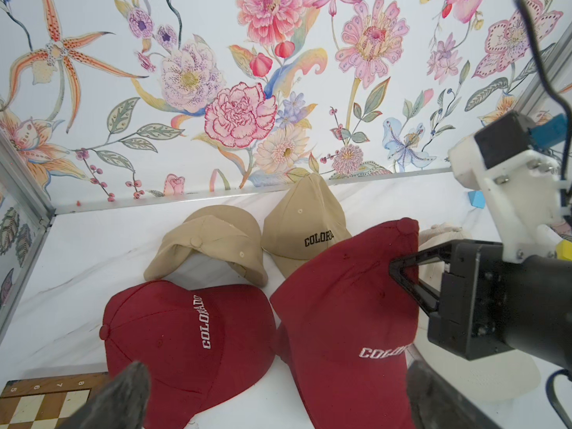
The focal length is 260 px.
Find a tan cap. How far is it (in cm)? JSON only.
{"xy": [218, 231], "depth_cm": 40.9}
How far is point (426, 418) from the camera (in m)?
0.084
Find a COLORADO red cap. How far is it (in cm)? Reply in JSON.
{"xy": [198, 335], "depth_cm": 33.6}
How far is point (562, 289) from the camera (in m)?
0.136
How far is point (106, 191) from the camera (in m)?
0.590
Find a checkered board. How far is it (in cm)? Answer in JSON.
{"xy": [36, 404], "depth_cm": 31.0}
